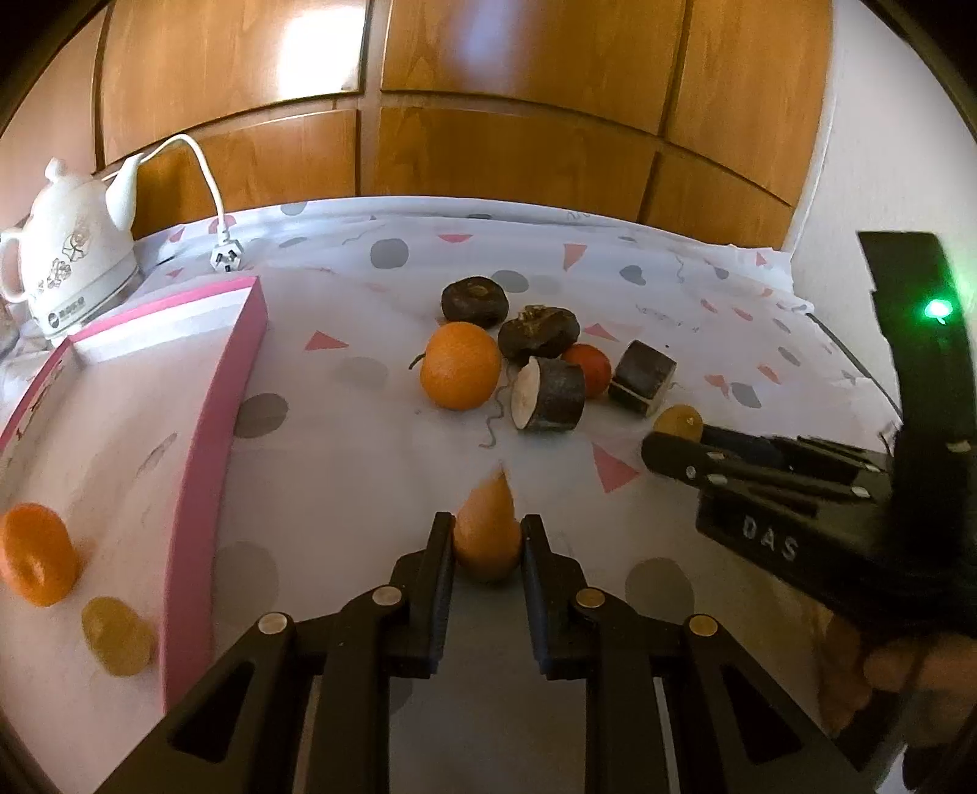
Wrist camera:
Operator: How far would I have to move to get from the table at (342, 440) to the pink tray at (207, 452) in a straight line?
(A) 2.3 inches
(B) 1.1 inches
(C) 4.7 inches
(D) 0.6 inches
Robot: (A) 2.3 inches
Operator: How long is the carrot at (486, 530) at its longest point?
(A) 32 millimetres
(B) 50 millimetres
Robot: (A) 32 millimetres
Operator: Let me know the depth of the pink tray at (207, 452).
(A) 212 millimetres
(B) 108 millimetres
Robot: (B) 108 millimetres
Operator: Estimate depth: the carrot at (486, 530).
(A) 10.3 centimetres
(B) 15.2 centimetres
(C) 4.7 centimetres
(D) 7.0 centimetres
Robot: (A) 10.3 centimetres
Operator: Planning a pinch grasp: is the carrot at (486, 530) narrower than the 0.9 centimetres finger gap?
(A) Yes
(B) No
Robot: (B) No
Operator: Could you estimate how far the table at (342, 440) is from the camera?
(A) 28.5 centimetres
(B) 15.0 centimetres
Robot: (B) 15.0 centimetres
